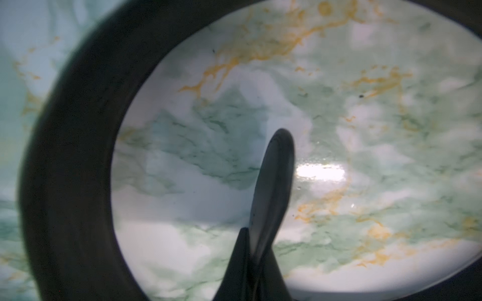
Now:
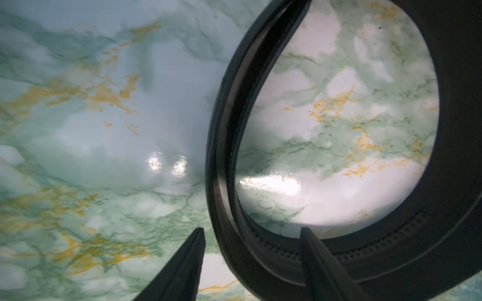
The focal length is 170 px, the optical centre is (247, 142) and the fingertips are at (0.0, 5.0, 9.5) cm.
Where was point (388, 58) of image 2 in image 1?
[398, 137]
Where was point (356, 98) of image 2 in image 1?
[356, 191]
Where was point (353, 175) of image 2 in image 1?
[370, 264]
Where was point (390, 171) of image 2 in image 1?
[428, 255]
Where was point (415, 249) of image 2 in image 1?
out of view
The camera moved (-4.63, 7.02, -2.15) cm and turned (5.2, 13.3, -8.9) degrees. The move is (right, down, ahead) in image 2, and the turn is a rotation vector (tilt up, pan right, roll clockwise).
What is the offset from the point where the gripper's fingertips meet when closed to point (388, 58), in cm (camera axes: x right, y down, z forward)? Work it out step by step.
In image 1: (398, 137)
Lens distortion: small
Without the rotation = (398, 137) rotated by (-5.2, -13.3, 8.9) degrees = (337, 169)
Disparity in y = 169 − 58 = 111 px
Pixels from centre = 169 − 142 = 27 px
Depth = (focal length × move down − pixels from centre × move ahead) ÷ disparity = (170 × 7.02 − 27 × (-2.15)) ÷ 111 = (1193.4 − (-58.05)) ÷ 111 = 1251.45 ÷ 111 = 11.3 cm
Right of the camera ≈ 9.4 cm
Down from the camera ≈ -5.3 cm
From the fingertips = (right, down, depth) − fingertips = (9.4, -5.3, 11.3) − (0.0, 5.0, 9.5) = (9.4, -10.3, 1.8) cm
Between the fingers? no
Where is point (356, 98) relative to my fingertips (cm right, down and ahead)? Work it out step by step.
In image 1: (356, 191)
Lens distortion: small
Without the rotation = (356, 191) rotated by (-5.2, -13.3, 8.9) degrees = (300, 214)
Disparity in y = 214 − 98 = 116 px
Pixels from centre = 214 − 142 = 72 px
Depth = (focal length × move down − pixels from centre × move ahead) ÷ disparity = (170 × 7.02 − 72 × (-2.15)) ÷ 116 = (1193.4 − (-154.8)) ÷ 116 = 1348.2 ÷ 116 = 11.6 cm
Right of the camera ≈ 7.4 cm
Down from the camera ≈ -2.8 cm
From the fingertips = (right, down, depth) − fingertips = (7.4, -2.8, 11.6) − (0.0, 5.0, 9.5) = (7.4, -7.8, 2.1) cm
Between the fingers? no
